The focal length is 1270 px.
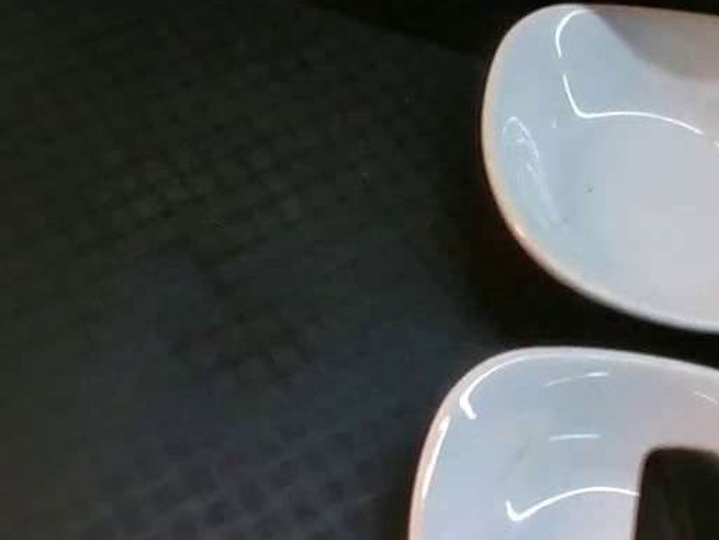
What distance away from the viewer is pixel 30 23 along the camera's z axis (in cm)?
42.1

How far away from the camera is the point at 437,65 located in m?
0.44

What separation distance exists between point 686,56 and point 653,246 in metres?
0.07

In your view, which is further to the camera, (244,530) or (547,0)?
(547,0)

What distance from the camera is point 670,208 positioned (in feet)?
1.37

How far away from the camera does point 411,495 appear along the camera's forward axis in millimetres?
356

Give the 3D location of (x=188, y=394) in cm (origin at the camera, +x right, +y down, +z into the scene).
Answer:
(-4.8, 3.5, 36.1)

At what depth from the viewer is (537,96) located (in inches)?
16.56

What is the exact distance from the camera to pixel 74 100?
0.41 meters

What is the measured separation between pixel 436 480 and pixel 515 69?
0.481 ft

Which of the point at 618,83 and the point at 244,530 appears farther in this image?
the point at 618,83

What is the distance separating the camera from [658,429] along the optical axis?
1.178ft

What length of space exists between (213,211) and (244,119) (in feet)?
0.12

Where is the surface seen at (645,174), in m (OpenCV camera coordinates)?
(0.095, -0.032, 0.424)

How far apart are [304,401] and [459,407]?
0.05m

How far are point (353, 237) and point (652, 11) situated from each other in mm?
134

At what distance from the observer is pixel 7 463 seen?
13.45 inches

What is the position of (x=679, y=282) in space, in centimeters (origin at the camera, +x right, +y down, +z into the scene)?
(9.9, 0.4, 40.1)

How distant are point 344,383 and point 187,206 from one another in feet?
0.25

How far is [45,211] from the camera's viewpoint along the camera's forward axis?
38.6cm
